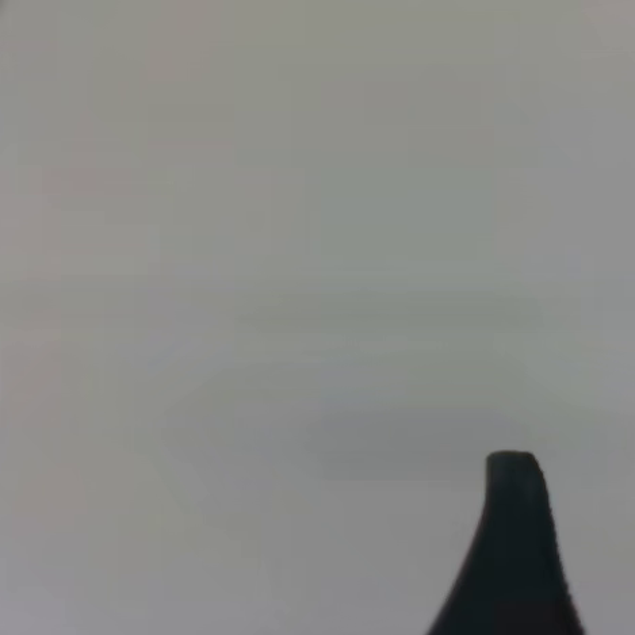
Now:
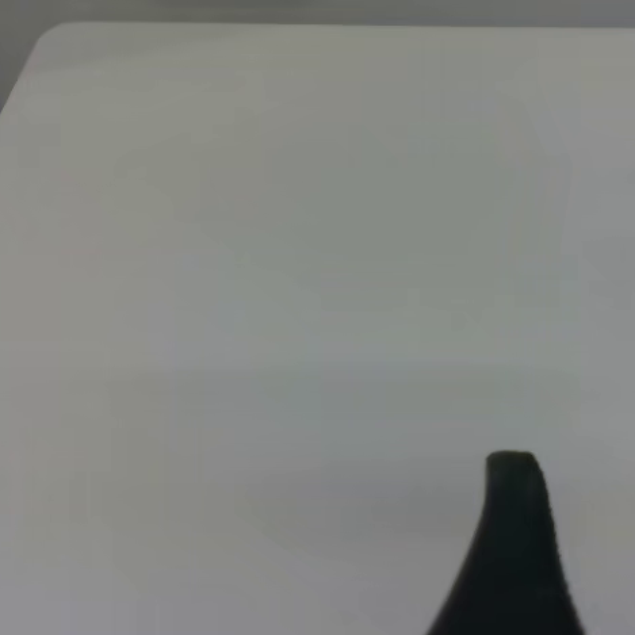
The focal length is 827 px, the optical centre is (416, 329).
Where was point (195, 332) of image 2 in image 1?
[196, 273]
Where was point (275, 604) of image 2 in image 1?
[284, 552]
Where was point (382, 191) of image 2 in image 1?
[388, 121]
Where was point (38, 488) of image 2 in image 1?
[41, 435]
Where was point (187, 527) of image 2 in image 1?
[193, 474]
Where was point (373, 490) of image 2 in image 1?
[381, 437]
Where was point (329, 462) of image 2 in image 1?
[336, 408]
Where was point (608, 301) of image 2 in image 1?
[624, 238]
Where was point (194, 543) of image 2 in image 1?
[200, 491]
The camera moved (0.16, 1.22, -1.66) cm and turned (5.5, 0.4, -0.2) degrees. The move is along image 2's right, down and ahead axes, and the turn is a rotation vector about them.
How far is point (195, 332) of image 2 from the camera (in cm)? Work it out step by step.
Match in image 1: (196, 273)
Lens distortion: small
Without the rotation = (196, 273) rotated by (-5.5, -0.4, 0.2) degrees = (190, 352)
Shift in y = 352 − 332 = 20 px
Pixels from centre = 352 − 329 = 23 px
Depth = (focal length × move down − pixels from centre × move ahead) ÷ shift = (827 × 1.22 − 23 × (-1.66)) ÷ 20 = (1008.94 − (-38.18)) ÷ 20 = 1047.12 ÷ 20 = 52.4 cm
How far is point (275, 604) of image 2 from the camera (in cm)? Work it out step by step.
Match in image 1: (284, 552)
Lens distortion: small
Without the rotation = (284, 552) rotated by (-5.5, -0.4, 0.2) degrees = (273, 640)
Shift in y = 640 − 604 = 36 px
Pixels from centre = 640 − 329 = 311 px
Depth = (focal length × move down − pixels from centre × move ahead) ÷ shift = (827 × 1.22 − 311 × (-1.66)) ÷ 36 = (1008.94 − (-516.26)) ÷ 36 = 1525.2 ÷ 36 = 42.4 cm
